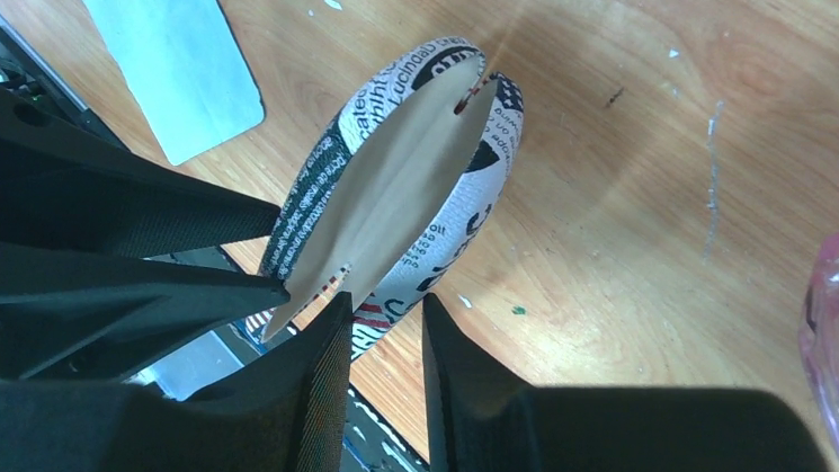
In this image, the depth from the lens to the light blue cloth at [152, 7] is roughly 254 millimetres.
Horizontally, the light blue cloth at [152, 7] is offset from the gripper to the left.
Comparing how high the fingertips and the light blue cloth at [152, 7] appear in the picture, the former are lower.
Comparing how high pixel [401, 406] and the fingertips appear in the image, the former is lower.
